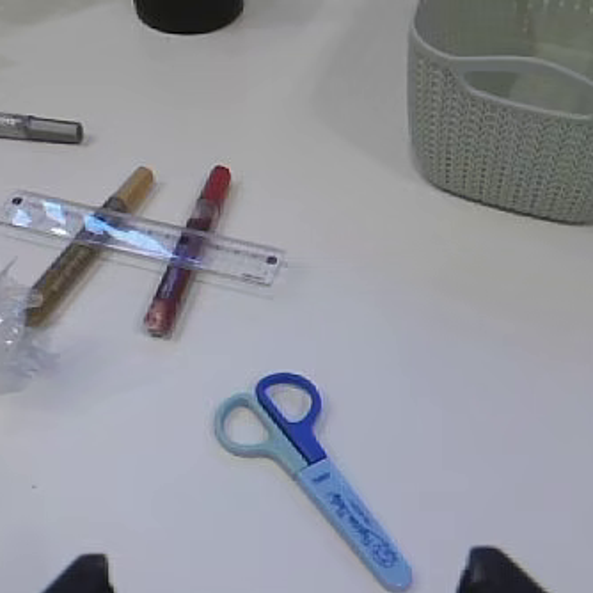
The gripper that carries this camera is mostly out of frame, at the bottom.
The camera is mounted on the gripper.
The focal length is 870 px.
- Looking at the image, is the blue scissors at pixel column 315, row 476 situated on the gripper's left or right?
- Right.
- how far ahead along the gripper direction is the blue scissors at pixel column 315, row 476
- 23.5 centimetres.
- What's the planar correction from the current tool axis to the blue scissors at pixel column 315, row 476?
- Right 1.8 centimetres, down 12.0 centimetres.
